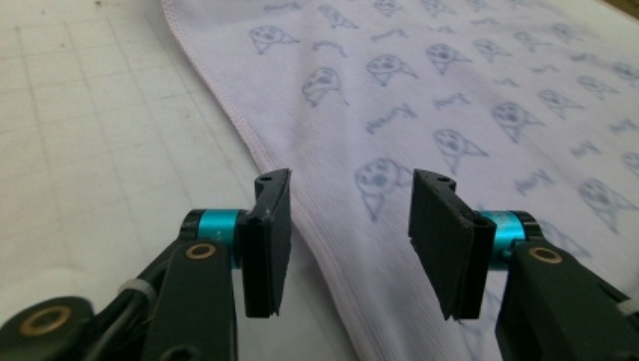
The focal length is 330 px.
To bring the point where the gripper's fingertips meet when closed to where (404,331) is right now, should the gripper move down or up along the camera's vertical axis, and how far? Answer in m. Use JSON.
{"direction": "down", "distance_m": 0.035}

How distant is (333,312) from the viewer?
0.324 ft

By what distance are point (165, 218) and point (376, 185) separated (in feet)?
0.265

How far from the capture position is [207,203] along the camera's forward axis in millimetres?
124

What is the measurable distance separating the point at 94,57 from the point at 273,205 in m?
0.144

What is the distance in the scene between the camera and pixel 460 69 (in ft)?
0.726

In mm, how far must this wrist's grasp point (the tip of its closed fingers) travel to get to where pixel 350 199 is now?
9

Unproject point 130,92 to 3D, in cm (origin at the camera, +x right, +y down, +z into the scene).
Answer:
(-8.7, -4.1, 15.0)

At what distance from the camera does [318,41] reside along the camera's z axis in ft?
0.651

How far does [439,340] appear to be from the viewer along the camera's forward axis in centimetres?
9.2

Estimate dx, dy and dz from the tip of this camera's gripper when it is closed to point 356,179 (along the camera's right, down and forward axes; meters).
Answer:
(0.005, -0.008, 0.019)

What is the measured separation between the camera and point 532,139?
18.9 cm

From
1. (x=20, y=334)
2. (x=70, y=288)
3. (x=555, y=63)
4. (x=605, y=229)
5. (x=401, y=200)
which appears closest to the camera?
(x=20, y=334)

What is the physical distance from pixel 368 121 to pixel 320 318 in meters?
0.100

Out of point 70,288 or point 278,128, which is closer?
point 70,288

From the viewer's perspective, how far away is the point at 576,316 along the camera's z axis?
0.054 metres

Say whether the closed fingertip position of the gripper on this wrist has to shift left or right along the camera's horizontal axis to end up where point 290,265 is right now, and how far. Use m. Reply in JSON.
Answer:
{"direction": "left", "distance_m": 0.019}

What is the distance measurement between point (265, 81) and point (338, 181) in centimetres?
7.5

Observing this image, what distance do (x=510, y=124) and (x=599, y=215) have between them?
0.066 m

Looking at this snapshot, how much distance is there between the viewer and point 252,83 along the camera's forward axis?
0.167m

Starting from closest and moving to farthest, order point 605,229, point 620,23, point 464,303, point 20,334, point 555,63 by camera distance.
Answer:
1. point 20,334
2. point 464,303
3. point 605,229
4. point 555,63
5. point 620,23

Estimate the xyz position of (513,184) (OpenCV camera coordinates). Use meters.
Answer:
(0.096, 0.002, 0.162)

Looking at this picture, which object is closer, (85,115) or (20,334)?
(20,334)

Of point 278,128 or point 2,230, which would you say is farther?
point 278,128

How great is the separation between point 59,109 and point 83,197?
49mm

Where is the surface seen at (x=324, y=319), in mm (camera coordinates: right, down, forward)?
(2, 45, 105)

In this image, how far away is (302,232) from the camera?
0.103 metres
